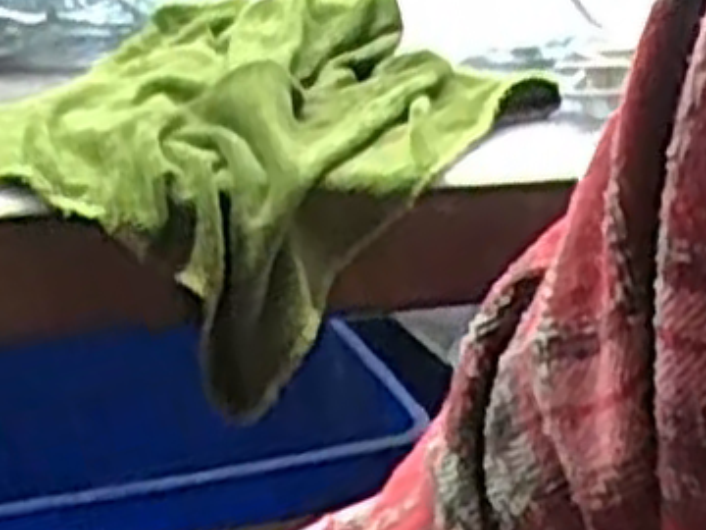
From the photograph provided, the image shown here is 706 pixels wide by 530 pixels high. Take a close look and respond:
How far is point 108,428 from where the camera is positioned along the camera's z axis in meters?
1.237

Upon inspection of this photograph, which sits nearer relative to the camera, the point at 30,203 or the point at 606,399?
the point at 606,399

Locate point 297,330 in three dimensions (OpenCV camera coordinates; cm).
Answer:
(-2.0, 2.4, 50.9)

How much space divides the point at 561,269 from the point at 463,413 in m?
0.046

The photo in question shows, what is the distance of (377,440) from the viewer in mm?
1368

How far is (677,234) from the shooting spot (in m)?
0.258

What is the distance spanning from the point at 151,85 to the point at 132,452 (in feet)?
2.292

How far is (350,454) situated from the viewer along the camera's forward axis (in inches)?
53.73

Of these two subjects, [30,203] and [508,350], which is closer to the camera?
[508,350]

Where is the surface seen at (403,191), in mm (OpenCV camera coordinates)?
(19, -28, 530)

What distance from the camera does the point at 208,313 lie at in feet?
1.667

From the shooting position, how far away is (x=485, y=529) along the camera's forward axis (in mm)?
319

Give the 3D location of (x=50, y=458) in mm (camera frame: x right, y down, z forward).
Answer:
(-260, 167, 1236)

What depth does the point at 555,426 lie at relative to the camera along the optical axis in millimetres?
300

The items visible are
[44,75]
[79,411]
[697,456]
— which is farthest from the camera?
[79,411]

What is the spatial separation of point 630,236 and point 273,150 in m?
0.259

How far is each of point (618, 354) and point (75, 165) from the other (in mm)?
299

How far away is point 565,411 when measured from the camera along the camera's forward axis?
0.977 feet

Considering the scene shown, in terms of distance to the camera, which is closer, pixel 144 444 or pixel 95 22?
pixel 95 22

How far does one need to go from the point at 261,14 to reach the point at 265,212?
212mm

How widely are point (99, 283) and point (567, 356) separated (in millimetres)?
245

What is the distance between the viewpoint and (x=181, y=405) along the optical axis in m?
1.244

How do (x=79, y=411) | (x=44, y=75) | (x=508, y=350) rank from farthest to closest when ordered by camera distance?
1. (x=79, y=411)
2. (x=44, y=75)
3. (x=508, y=350)
